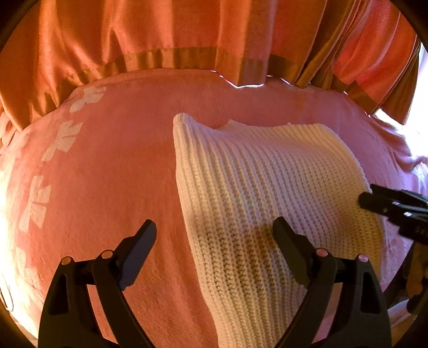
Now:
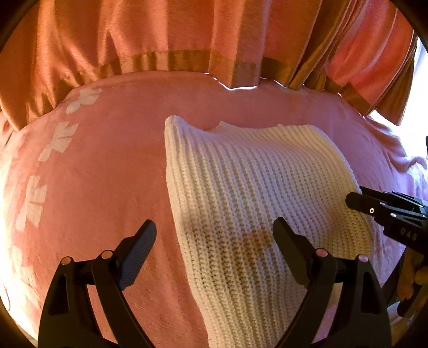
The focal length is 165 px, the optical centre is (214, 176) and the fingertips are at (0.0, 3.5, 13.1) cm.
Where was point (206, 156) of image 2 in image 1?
[218, 155]
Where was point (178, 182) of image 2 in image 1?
[189, 182]
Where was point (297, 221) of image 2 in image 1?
[310, 222]
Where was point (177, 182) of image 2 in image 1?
[189, 183]
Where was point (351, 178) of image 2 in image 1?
[362, 177]
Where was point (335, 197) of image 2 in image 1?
[347, 196]
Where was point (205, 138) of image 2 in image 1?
[216, 137]
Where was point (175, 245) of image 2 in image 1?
[185, 247]
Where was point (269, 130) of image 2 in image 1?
[278, 128]
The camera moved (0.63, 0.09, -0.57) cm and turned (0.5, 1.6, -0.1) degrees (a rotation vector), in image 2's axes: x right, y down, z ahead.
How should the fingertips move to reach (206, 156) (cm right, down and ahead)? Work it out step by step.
In image 1: (218, 155)
Lens distortion: small
With the camera's turn undone = (218, 155) rotated by (-0.5, -1.6, 0.1) degrees = (213, 156)
Shift in x = 213 − 206 = 7 px, too small to triangulate
Estimated depth ≈ 13.2 cm
Right of the camera = (x − centre x) × depth ÷ focal length = (206 − 214) × 13.2 ÷ 165 = -0.6 cm
Down from the camera = (y − centre y) × depth ÷ focal length = (156 − 176) × 13.2 ÷ 165 = -1.6 cm
From the fingertips = (right, down, depth) − fingertips = (-0.6, -1.6, 13.2) − (0.0, 3.5, 13.1) = (-0.6, -5.1, 0.1) cm
Between the fingers? no
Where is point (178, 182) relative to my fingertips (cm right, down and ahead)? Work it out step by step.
In image 1: (189, 182)
Lens distortion: small
With the camera's turn undone = (189, 182) rotated by (-0.5, -1.6, 0.1) degrees = (184, 183)
Shift in x = 184 − 178 = 6 px, too small to triangulate
Estimated depth ≈ 12.1 cm
Right of the camera = (x − centre x) × depth ÷ focal length = (178 − 214) × 12.1 ÷ 165 = -2.6 cm
Down from the camera = (y − centre y) × depth ÷ focal length = (182 − 176) × 12.1 ÷ 165 = 0.4 cm
From the fingertips = (right, down, depth) − fingertips = (-2.6, 0.4, 12.1) − (0.0, 3.5, 13.1) = (-2.6, -3.1, -1.0) cm
Between the fingers? no
